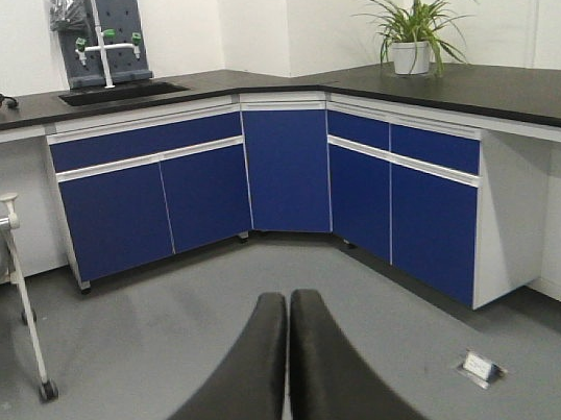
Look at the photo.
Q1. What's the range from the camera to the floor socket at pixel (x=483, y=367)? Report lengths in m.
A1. About 1.59 m.

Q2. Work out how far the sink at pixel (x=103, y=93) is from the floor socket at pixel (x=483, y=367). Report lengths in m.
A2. I'd say 1.94 m.

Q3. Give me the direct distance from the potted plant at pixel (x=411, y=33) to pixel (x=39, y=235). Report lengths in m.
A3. ~1.81 m

